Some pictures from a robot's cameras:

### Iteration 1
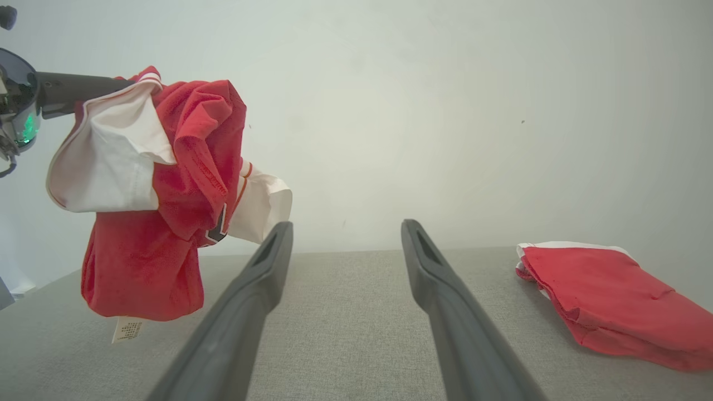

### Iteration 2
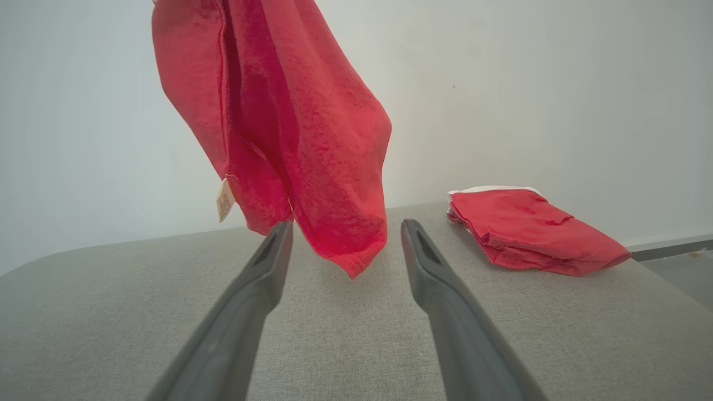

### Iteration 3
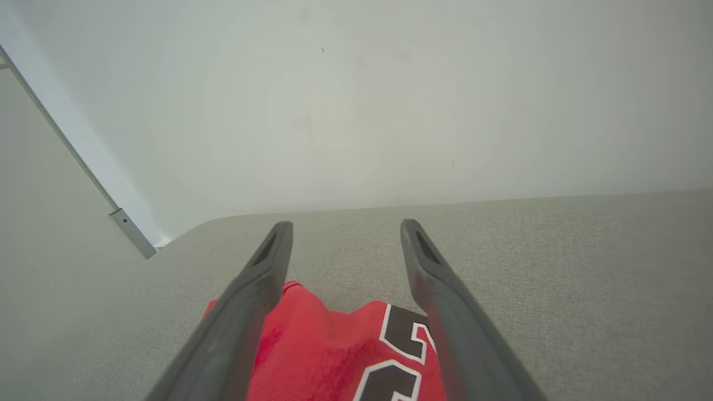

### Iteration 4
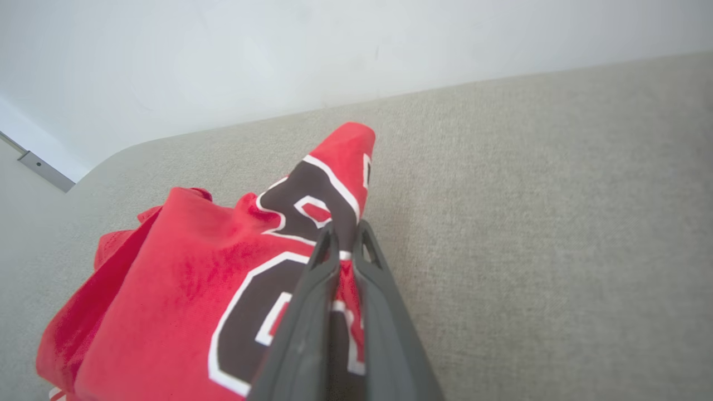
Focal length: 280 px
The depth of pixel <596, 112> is 0.196 meters.
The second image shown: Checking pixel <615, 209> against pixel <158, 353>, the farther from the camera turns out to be pixel <615, 209>.
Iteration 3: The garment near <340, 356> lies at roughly 0.151 meters from the camera.
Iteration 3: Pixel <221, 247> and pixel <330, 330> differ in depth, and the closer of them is pixel <330, 330>.
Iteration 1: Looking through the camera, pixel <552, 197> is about 0.580 meters away.
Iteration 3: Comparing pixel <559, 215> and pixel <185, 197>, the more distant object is pixel <185, 197>.
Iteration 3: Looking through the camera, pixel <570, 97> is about 0.380 meters away.
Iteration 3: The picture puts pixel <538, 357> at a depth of 0.174 meters.
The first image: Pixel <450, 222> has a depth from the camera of 0.628 meters.
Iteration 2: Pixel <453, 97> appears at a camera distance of 0.600 meters.
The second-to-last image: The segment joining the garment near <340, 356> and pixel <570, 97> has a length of 0.463 meters.
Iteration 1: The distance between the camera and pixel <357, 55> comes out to 0.544 meters.
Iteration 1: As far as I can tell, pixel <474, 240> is 0.633 meters from the camera.
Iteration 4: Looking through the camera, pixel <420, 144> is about 0.235 meters away.
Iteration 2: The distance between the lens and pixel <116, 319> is 0.307 meters.
